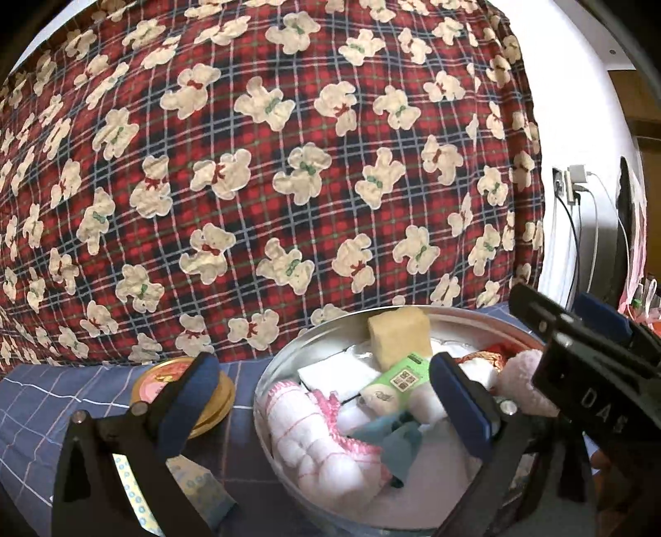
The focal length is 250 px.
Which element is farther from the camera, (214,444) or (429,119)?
(429,119)

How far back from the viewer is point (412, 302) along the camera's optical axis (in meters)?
0.373

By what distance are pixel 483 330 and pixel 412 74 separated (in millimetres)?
380

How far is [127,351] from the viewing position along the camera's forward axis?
0.944ft

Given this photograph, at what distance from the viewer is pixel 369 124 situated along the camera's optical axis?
285 mm

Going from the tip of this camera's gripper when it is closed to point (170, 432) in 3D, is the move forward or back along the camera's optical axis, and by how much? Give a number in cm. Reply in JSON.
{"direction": "back", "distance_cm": 6.9}

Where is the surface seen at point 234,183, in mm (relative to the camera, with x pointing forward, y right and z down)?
(263, -102, -114)

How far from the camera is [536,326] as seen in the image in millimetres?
89

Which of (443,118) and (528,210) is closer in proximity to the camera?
(443,118)

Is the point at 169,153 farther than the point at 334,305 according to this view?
No

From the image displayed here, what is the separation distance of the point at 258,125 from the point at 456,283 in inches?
14.83

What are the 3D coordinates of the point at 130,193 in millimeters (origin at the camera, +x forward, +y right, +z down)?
(224, -232, -107)

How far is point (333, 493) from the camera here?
9.5 centimetres

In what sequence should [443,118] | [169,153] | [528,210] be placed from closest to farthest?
[169,153] → [443,118] → [528,210]

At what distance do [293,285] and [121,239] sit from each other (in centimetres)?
23.9

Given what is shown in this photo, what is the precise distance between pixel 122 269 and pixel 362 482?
13.33 inches

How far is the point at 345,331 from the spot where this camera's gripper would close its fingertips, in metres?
0.176

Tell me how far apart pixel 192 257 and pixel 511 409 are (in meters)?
0.318

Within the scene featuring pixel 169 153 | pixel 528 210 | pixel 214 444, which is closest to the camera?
pixel 214 444

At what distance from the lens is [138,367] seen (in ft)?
0.966

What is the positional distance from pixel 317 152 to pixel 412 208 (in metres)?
0.151

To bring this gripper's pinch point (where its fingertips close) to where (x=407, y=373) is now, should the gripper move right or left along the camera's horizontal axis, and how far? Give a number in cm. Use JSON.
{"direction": "right", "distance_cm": 7.8}

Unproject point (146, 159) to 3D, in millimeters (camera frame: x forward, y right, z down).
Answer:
(218, -208, -145)

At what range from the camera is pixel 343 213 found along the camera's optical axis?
0.315 metres

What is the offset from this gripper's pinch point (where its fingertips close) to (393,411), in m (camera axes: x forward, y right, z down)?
(0.052, 0.058, 0.071)

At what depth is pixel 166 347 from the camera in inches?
12.03

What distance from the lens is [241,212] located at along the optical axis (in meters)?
0.276
